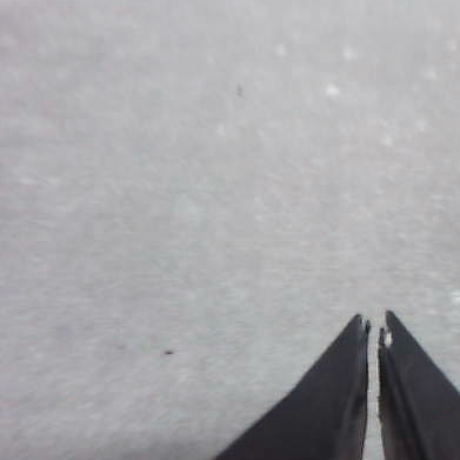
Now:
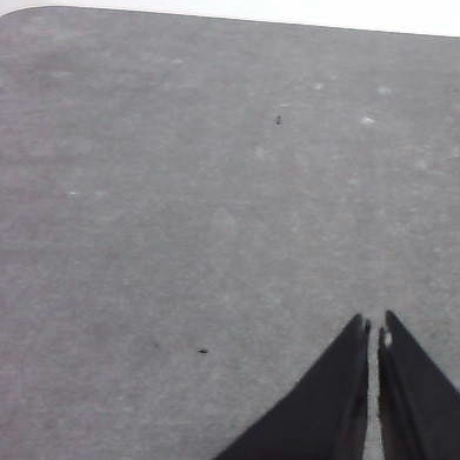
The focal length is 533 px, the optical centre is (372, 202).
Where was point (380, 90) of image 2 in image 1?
[345, 54]
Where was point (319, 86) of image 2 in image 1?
[281, 51]
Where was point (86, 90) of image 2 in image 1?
[33, 58]
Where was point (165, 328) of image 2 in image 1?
[129, 330]
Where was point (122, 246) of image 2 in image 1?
[81, 240]
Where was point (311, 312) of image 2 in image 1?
[277, 306]
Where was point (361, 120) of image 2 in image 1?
[326, 90]
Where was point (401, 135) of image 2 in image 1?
[367, 108]
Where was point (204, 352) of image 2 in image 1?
[170, 353]
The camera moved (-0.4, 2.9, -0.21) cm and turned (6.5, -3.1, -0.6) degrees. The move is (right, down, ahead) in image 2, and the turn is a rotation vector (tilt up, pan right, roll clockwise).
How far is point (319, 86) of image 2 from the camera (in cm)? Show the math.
Match in image 1: (281, 51)
Lens distortion: small
With the camera's turn undone = (281, 51) rotated by (-6.5, 3.1, 0.6) degrees = (314, 115)
Shift in y = 115 − 86 = 29 px
Pixels from centre = 115 − 202 = -87 px
Depth = (focal length × move down − pixels from centre × move ahead) ÷ shift = (533 × 2.9 − (-87) × (-0.21)) ÷ 29 = (1545.7 − 18.27) ÷ 29 = 1527.43 ÷ 29 = 52.7 cm
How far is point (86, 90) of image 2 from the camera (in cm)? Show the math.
Match in image 1: (33, 58)
Lens distortion: small
With the camera's turn undone = (33, 58) rotated by (-6.5, 3.1, 0.6) degrees = (81, 122)
Shift in y = 122 − 90 = 32 px
Pixels from centre = 122 − 202 = -80 px
Depth = (focal length × move down − pixels from centre × move ahead) ÷ shift = (533 × 2.9 − (-80) × (-0.21)) ÷ 32 = (1545.7 − 16.8) ÷ 32 = 1528.9 ÷ 32 = 47.8 cm
